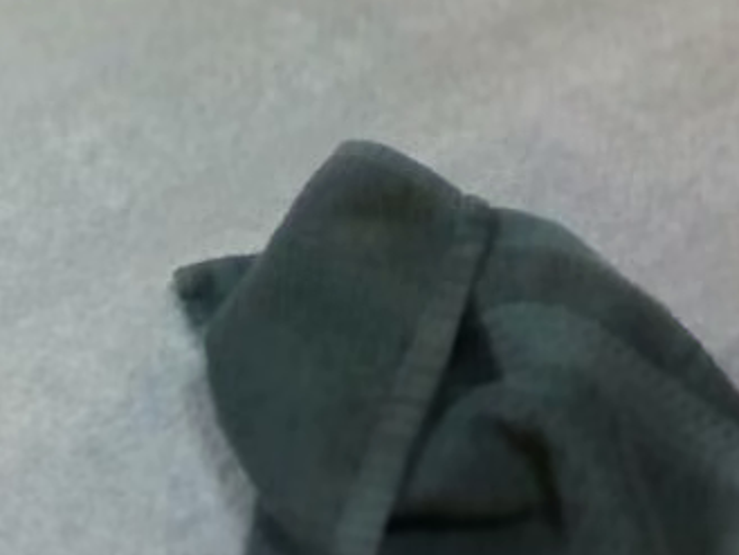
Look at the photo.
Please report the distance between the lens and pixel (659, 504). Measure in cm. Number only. 46
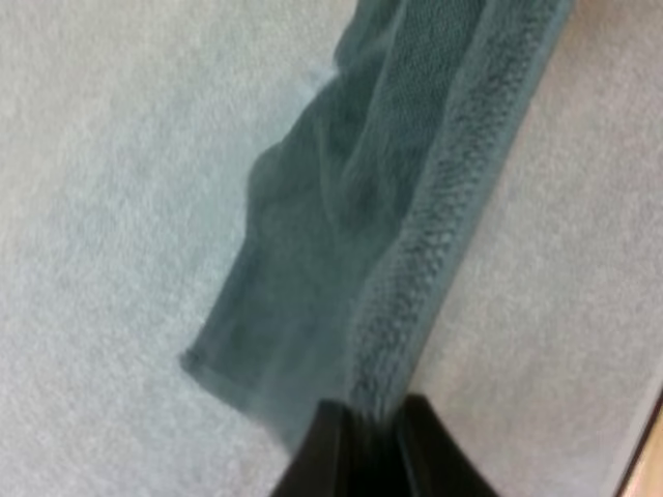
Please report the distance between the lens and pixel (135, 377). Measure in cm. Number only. 36
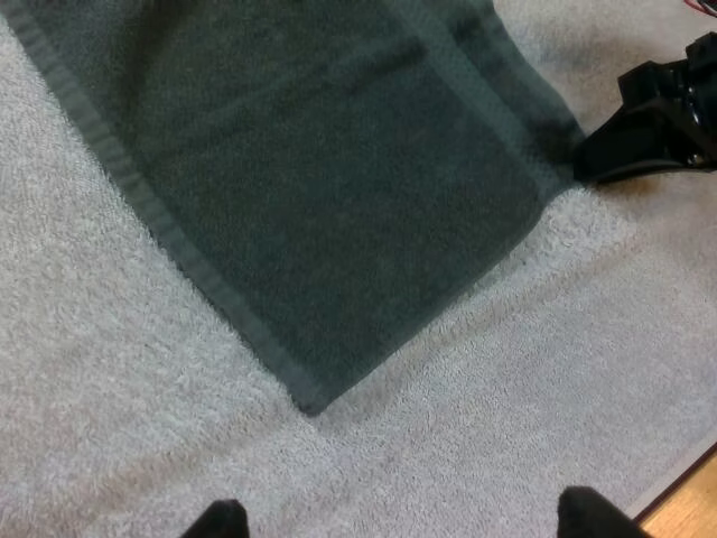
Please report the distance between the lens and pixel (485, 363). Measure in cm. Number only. 39
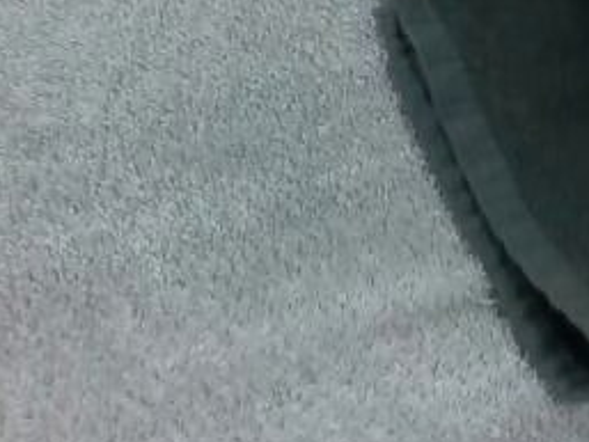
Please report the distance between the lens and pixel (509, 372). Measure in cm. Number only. 41
